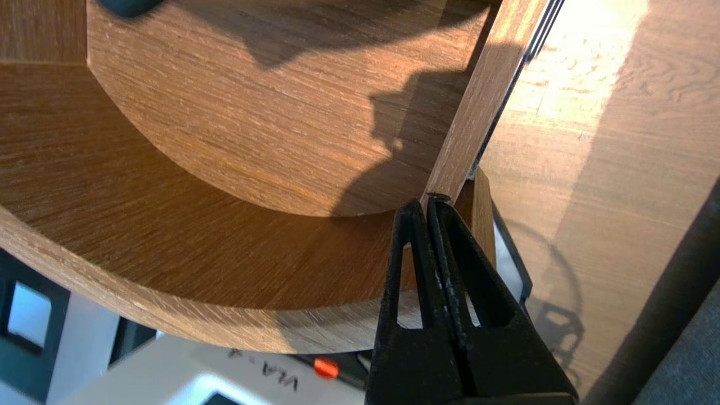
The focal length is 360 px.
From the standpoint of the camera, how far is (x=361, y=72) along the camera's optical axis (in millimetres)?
199

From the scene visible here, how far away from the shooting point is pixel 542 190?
2.116 feet

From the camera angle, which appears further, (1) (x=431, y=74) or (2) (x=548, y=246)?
(2) (x=548, y=246)

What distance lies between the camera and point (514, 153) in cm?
64.3

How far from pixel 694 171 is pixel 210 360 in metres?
0.718

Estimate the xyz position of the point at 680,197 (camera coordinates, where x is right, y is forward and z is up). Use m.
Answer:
(0.512, 0.578, 0.011)

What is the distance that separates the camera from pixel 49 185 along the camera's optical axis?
7.19 inches

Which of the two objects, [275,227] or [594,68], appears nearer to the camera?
[275,227]

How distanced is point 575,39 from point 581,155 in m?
0.185

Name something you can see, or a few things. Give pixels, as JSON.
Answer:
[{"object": "drawer", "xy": [467, 129]}]

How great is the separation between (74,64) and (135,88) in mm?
44

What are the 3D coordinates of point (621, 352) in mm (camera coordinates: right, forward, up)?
(486, 673, -278)

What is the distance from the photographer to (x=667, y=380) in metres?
0.535

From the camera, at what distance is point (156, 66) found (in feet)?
0.759

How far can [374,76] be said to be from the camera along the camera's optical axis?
7.77 inches

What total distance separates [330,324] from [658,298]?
0.730m

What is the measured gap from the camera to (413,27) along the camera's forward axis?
0.186 meters

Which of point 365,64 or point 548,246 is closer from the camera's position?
point 365,64
